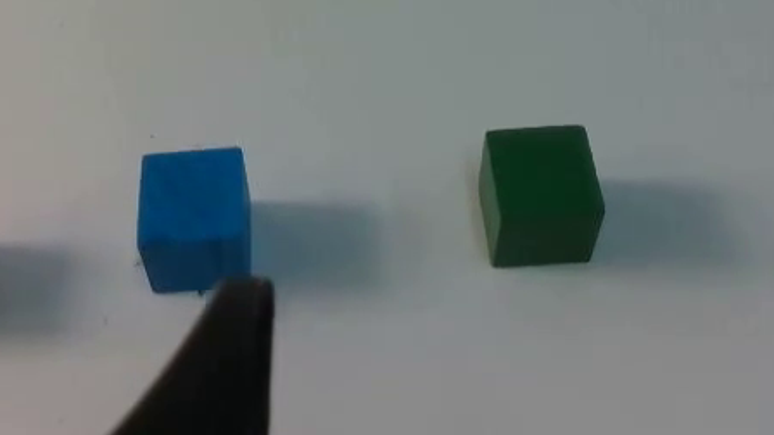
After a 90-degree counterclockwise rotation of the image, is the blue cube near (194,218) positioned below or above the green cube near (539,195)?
below
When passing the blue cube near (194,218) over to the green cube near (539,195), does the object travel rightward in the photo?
yes
